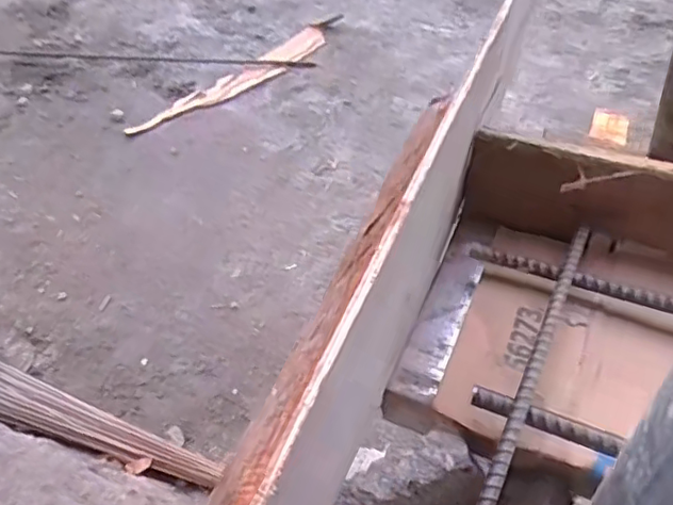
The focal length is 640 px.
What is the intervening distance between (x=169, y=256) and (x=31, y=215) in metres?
0.247

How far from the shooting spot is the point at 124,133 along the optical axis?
1.203m

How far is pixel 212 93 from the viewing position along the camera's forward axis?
129.4 cm

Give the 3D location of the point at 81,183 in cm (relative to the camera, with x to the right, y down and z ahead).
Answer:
(-44.2, -11.9, 110.9)

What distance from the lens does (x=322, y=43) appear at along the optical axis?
4.426 ft

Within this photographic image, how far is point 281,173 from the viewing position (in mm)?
1153

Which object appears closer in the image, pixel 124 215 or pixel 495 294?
pixel 495 294

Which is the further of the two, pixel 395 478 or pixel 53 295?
pixel 53 295

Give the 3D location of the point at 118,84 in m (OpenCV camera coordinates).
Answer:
(-0.446, -0.344, 1.310)

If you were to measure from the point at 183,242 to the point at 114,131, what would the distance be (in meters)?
0.314

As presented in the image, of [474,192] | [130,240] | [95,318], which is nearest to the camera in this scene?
[474,192]

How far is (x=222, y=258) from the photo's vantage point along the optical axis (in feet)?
3.354

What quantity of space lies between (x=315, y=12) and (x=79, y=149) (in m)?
0.590

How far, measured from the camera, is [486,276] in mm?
414

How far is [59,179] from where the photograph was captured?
111.4cm

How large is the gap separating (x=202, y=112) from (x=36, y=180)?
33.9cm

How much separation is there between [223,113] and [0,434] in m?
0.713

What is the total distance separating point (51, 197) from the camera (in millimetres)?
1082

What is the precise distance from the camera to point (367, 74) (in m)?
1.299

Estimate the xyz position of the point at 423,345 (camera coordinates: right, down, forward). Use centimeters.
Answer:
(5.4, 5.8, 39.7)

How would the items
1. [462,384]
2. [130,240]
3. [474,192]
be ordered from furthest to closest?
[130,240] > [474,192] > [462,384]

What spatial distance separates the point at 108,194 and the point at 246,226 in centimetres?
25.8

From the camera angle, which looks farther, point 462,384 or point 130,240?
point 130,240
